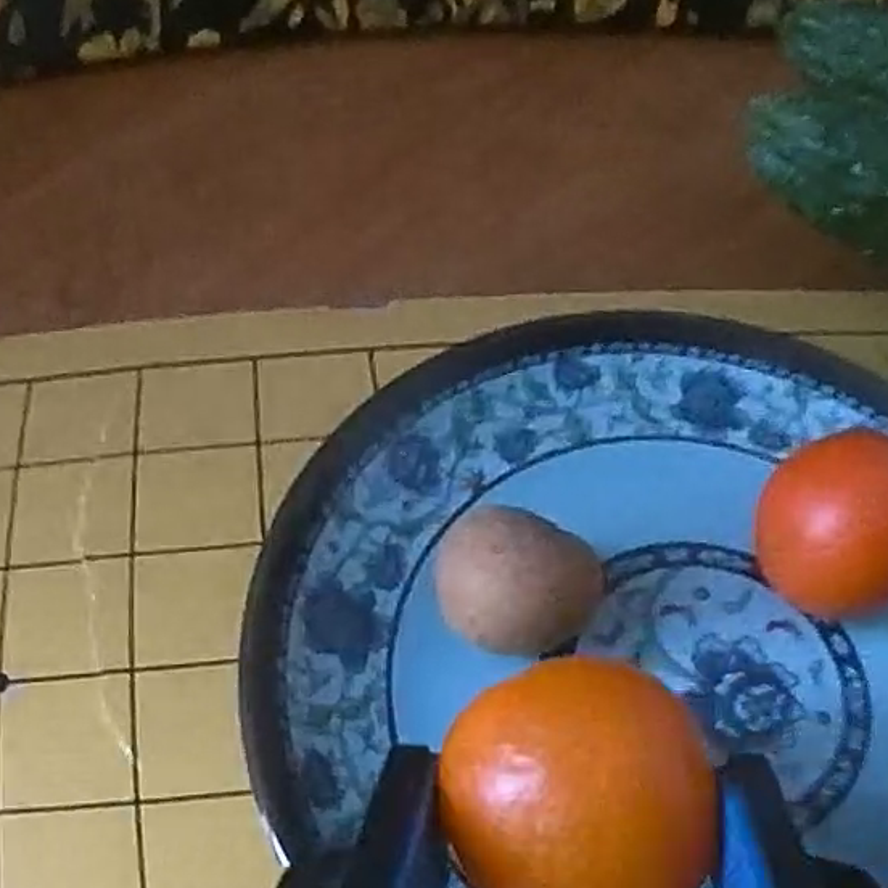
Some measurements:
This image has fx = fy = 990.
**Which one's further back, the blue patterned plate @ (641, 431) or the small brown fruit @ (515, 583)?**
I think the blue patterned plate.

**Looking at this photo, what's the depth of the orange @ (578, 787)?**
I'd say 10 centimetres.

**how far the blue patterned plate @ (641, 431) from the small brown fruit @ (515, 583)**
They're about 6 centimetres apart.

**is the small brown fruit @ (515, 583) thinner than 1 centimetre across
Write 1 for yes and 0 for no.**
0

